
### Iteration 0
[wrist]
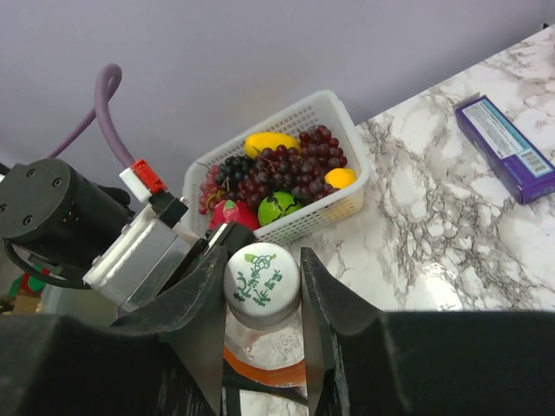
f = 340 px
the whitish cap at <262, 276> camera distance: 12.4 centimeters

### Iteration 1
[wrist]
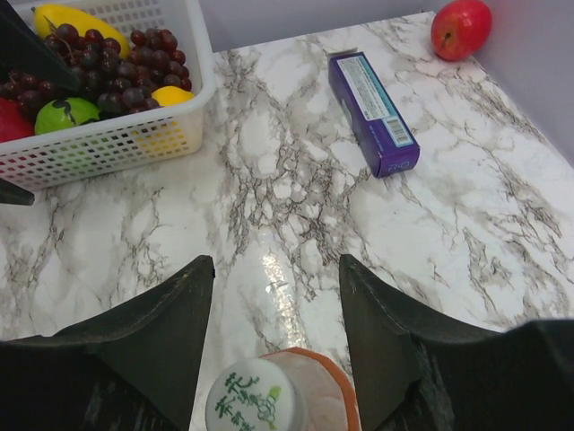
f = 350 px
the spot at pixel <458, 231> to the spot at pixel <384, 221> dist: 8.0 centimeters
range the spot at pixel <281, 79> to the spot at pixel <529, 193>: 36.1 centimeters
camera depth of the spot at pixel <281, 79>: 52.2 centimeters
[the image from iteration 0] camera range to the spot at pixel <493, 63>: 61.5 centimeters
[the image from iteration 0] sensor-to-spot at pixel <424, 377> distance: 3.2 centimeters
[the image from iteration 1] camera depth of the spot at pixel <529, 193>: 40.6 centimeters
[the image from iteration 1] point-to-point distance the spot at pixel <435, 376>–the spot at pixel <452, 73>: 56.8 centimeters
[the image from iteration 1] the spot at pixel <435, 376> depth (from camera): 5.2 centimeters
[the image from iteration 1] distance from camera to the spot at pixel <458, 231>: 38.2 centimeters
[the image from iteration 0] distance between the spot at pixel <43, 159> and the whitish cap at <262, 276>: 18.2 centimeters
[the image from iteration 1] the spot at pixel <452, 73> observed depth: 51.9 centimeters
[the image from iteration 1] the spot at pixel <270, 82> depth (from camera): 51.9 centimeters
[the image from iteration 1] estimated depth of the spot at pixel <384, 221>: 39.2 centimeters
